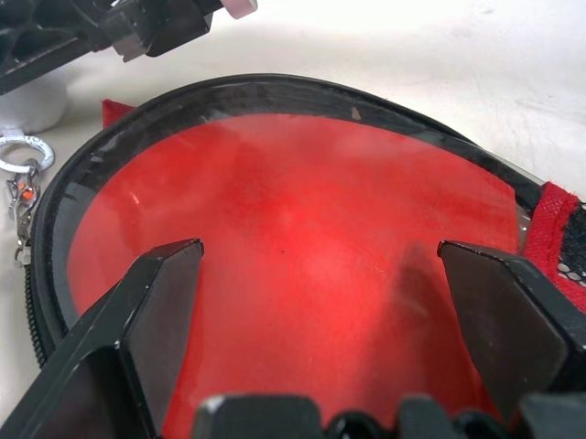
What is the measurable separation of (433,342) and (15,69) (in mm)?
159

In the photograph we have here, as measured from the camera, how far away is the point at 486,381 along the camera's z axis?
7.8 centimetres

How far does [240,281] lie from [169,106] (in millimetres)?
79

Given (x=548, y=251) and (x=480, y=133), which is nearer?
(x=548, y=251)

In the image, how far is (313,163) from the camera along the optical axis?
0.457 feet

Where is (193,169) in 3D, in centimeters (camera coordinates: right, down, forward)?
(-3.7, -1.9, 13.2)

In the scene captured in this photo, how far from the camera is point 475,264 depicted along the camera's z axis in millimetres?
86

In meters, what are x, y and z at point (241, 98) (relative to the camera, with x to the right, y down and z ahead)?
(-0.023, -0.052, 0.155)

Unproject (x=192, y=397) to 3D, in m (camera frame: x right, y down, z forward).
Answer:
(-0.024, 0.042, 0.085)

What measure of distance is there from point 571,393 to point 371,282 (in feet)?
0.181

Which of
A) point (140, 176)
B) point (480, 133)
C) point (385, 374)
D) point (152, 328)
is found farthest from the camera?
point (480, 133)

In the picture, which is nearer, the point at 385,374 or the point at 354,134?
the point at 385,374

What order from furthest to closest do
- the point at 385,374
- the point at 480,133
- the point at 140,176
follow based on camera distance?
the point at 480,133
the point at 140,176
the point at 385,374

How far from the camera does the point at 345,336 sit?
98 mm

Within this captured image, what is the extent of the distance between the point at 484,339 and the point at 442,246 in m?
0.032

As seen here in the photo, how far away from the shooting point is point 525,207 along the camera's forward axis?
128 millimetres

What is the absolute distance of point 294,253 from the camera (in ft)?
0.371

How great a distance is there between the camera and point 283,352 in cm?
9.4

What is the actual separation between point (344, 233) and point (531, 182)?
7.6cm

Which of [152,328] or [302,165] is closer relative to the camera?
[152,328]

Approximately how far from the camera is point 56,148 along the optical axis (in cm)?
15.7

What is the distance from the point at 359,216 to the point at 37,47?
11.9 centimetres

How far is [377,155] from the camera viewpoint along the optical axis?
0.472 ft
